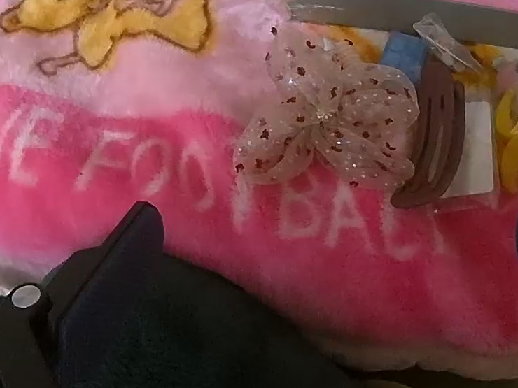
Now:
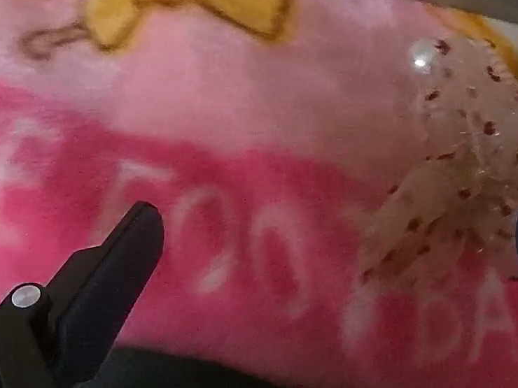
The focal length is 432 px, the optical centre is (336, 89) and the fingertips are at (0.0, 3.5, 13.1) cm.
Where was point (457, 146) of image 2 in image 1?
[294, 92]
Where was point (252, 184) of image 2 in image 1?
[180, 131]
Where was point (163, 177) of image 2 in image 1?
[128, 137]
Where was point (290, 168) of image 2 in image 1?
[204, 120]
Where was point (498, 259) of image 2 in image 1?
[343, 172]
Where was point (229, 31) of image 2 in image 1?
[171, 48]
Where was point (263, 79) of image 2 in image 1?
[191, 74]
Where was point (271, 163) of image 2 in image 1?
[193, 118]
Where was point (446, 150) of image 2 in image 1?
[291, 97]
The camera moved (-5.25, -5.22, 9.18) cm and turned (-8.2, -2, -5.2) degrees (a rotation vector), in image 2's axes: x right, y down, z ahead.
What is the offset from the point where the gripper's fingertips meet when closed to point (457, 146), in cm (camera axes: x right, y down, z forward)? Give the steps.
Match in image 1: (294, 92)
Lens distortion: small
Without the rotation = (294, 92) rotated by (8.2, 2, 5.2) degrees = (312, 27)
Parallax in x = 312 − 457 = -145 px
Pixels from centre = 312 − 336 = -24 px
Depth = (focal length × move right − pixels from centre × move ahead) / parallax = (432 × (-5.25) − (-24) × 9.18) / (-145) = (-2268 − (-220.32)) / (-145) = -2047.68 / (-145) = 14.1 cm
Right of the camera ≈ 4.1 cm
Down from the camera ≈ 1.9 cm
From the fingertips = (right, down, depth) − fingertips = (4.1, 1.9, 14.1) − (0.0, 3.5, 13.1) = (4.1, -1.6, 1.0) cm
Is that point where the fingertips would close? maybe
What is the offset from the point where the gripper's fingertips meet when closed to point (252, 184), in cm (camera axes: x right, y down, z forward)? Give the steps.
Match in image 1: (180, 131)
Lens distortion: small
Without the rotation = (180, 131) rotated by (8.2, 2, 5.2) degrees = (197, 56)
Parallax in y = 56 − 184 = -128 px
Pixels from centre = 56 − 89 = -33 px
Depth = (focal length × move down − pixels from centre × move ahead) / parallax = (432 × (-5.22) − (-33) × 9.18) / (-128) = (-2255.04 − (-302.94)) / (-128) = -1952.1 / (-128) = 15.3 cm
Right of the camera ≈ -3.1 cm
Down from the camera ≈ 3.5 cm
From the fingertips = (right, down, depth) − fingertips = (-3.1, 3.5, 15.3) − (0.0, 3.5, 13.1) = (-3.1, 0.0, 2.2) cm
Is that point where the fingertips would close? no
